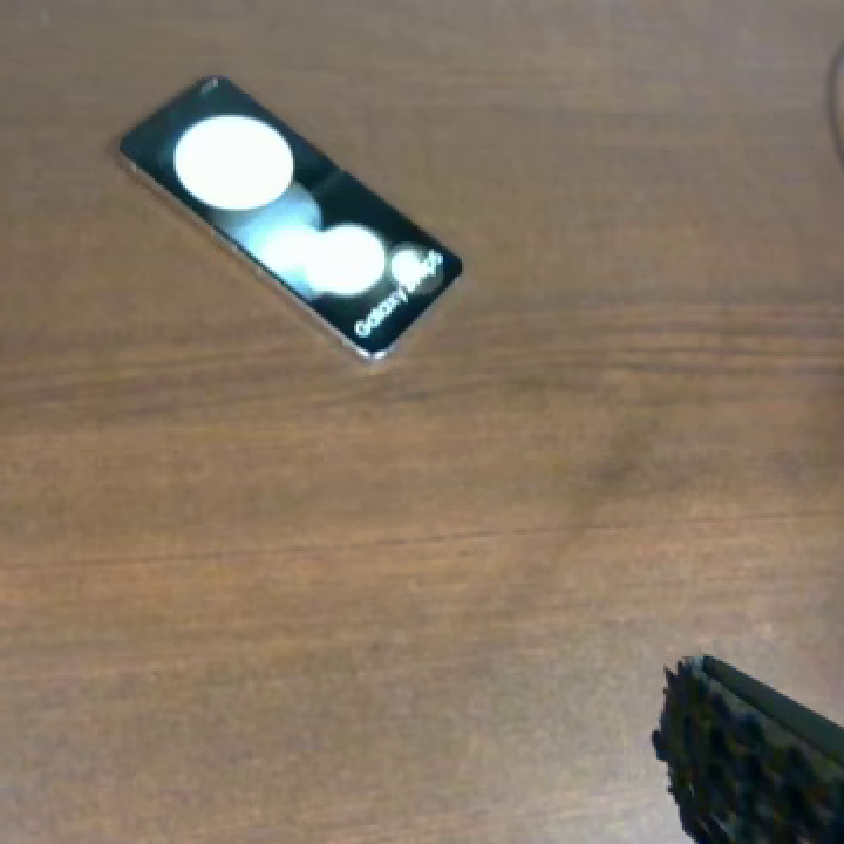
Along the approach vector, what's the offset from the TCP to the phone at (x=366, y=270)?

27.2 cm

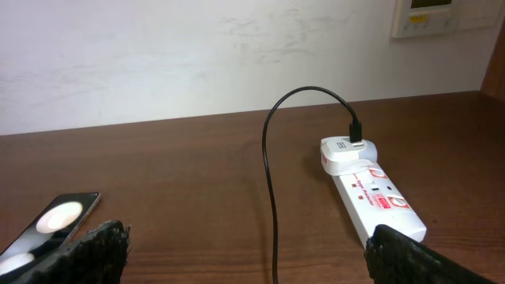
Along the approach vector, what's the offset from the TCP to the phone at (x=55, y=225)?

18.7 cm

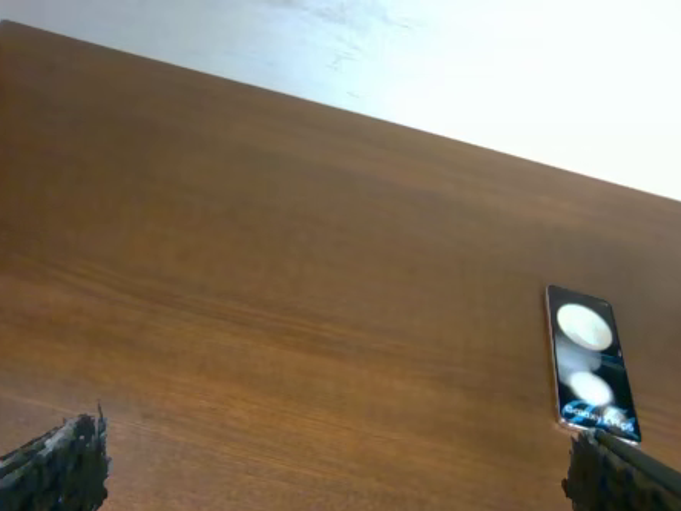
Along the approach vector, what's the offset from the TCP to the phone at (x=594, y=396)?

27.1 cm

